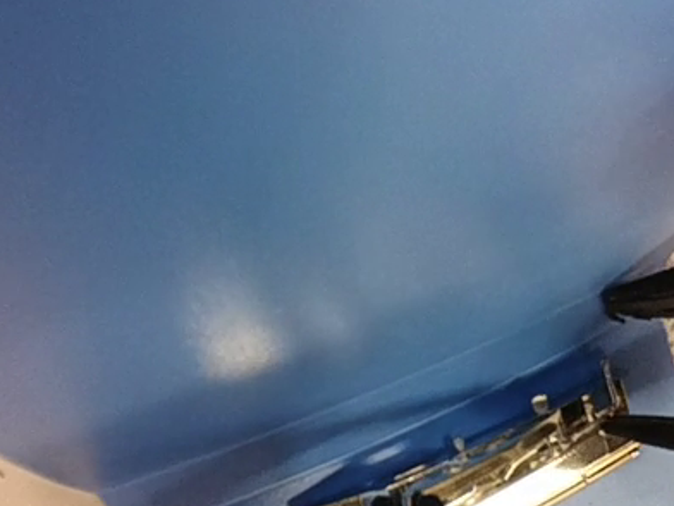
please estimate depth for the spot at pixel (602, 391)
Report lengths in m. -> 0.145 m
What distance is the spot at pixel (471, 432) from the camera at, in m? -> 0.135 m
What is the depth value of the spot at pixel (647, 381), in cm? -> 15.4 cm
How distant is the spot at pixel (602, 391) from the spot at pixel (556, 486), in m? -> 0.029 m
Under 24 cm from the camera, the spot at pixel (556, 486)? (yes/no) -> yes
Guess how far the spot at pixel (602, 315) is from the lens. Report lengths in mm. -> 144 mm
